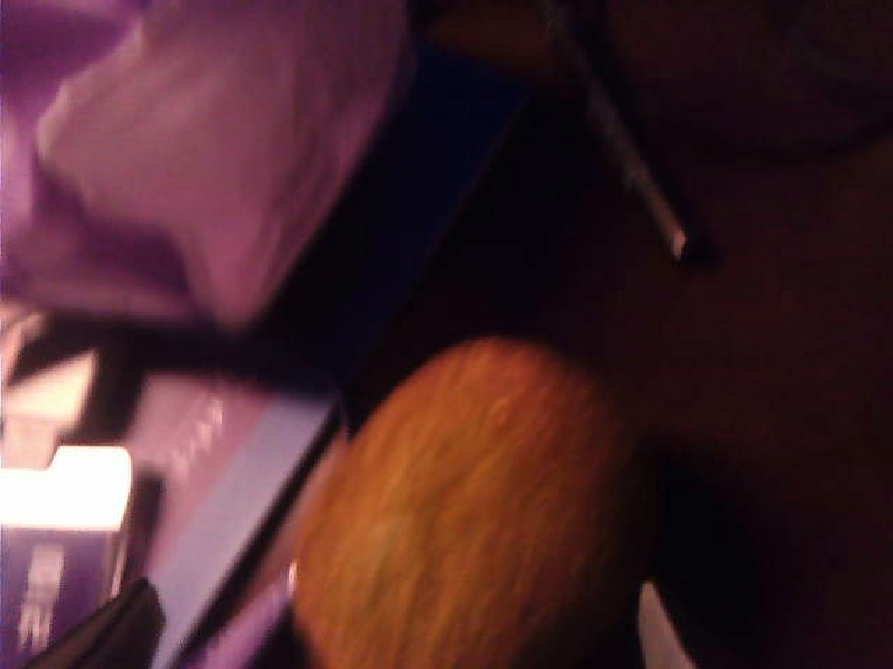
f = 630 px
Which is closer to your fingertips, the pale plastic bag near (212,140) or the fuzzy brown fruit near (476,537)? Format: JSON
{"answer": "fuzzy brown fruit"}
